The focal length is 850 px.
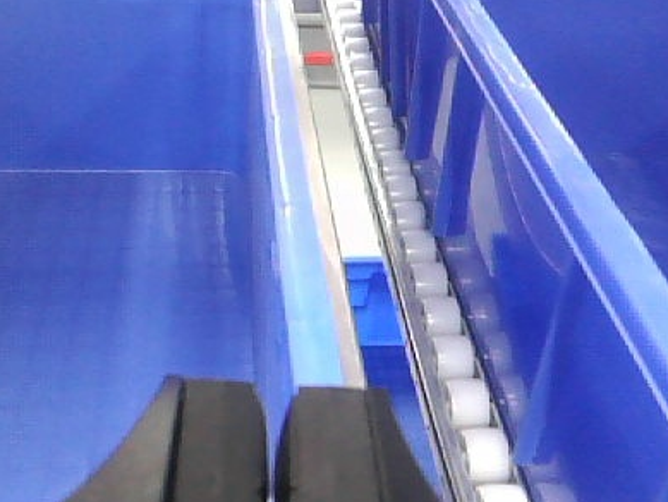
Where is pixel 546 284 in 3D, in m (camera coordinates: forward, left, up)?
(0.404, -0.097, -0.015)

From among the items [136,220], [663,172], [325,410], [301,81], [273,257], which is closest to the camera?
[325,410]

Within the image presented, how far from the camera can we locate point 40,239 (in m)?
0.541

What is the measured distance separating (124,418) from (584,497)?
22.4 centimetres

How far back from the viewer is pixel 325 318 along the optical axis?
0.262 metres

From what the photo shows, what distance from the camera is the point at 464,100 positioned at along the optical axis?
0.519m

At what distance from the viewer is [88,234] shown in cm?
55.1

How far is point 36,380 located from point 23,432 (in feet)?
0.117

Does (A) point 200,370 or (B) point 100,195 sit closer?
(A) point 200,370

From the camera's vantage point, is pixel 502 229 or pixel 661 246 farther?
pixel 661 246

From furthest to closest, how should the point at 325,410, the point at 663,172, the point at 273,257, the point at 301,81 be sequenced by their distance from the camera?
the point at 663,172, the point at 301,81, the point at 273,257, the point at 325,410

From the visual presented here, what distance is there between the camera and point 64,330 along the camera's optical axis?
48.1 cm

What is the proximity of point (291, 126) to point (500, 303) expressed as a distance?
191 mm

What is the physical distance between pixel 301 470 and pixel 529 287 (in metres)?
0.352

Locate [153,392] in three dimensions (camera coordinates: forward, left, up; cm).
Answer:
(45.1, 9.7, -7.7)

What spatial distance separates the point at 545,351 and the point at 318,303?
0.545 ft

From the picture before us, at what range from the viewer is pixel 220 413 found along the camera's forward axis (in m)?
0.111

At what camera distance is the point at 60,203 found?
22.52 inches

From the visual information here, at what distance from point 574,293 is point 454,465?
0.151 metres

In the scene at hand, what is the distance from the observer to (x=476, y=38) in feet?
1.537

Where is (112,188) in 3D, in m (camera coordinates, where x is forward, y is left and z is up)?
(0.592, 0.157, 0.045)

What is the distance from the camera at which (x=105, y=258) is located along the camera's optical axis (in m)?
0.535

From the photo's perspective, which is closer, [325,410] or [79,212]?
[325,410]
